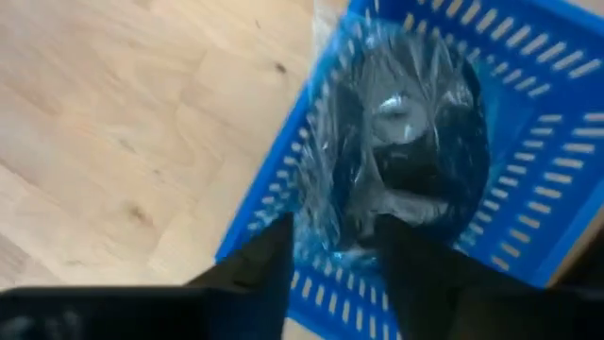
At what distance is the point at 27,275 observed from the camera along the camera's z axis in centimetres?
20.8

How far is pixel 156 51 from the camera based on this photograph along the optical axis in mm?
188

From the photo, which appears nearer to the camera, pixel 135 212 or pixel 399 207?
pixel 399 207

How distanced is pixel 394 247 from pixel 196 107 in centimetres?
14.7

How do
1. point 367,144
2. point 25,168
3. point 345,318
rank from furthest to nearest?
1. point 25,168
2. point 345,318
3. point 367,144

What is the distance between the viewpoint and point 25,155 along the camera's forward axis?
0.20 meters

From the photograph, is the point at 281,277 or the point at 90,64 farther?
the point at 90,64

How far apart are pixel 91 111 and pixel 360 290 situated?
0.19 m

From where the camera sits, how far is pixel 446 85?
119 millimetres

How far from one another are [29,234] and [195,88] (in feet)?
0.50

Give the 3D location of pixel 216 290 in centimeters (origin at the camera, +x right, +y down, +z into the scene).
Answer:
(-1.1, 1.5, 3.9)

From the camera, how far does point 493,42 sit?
0.13 m

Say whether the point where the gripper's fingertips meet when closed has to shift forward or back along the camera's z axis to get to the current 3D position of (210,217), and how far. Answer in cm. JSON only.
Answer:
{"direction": "forward", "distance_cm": 8.1}

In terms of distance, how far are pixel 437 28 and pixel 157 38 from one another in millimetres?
158

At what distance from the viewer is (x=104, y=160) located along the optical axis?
0.20 metres

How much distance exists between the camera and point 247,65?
0.18 metres

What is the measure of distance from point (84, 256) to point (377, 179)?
197mm

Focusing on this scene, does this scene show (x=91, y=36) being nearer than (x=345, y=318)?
No

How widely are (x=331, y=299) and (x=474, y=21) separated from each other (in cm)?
13.0

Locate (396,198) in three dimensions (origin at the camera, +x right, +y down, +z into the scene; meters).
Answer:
(0.037, 0.010, 0.124)

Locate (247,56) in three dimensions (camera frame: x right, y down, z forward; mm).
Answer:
(-33, -69, 182)

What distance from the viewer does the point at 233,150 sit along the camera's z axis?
0.611 feet

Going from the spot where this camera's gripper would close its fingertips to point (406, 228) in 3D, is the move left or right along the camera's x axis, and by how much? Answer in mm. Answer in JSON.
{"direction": "right", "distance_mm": 20}

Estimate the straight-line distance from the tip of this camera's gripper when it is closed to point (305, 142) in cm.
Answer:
3.7

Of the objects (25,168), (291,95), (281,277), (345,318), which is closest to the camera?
(281,277)

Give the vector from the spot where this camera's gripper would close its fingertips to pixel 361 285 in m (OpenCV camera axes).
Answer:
(0.017, 0.033, 0.034)

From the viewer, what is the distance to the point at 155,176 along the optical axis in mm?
193
